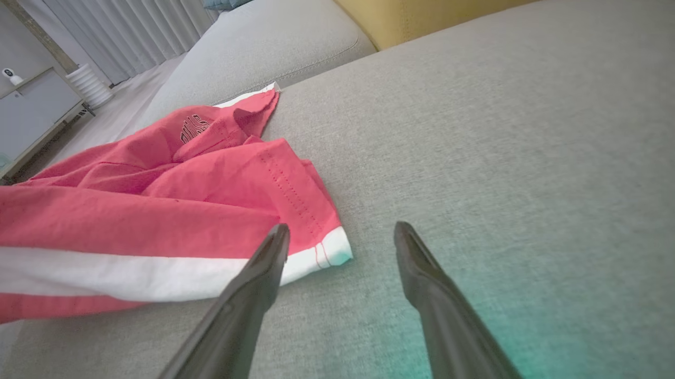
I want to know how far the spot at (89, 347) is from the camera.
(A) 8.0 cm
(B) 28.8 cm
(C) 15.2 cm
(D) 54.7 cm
C
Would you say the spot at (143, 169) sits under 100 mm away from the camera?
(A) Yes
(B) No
B
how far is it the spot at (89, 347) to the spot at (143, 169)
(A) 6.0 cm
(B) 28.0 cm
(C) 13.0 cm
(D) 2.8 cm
C
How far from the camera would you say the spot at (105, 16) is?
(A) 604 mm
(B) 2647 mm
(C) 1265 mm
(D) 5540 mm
B
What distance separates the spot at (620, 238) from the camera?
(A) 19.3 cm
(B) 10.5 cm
B
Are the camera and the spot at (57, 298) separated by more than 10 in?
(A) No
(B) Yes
A
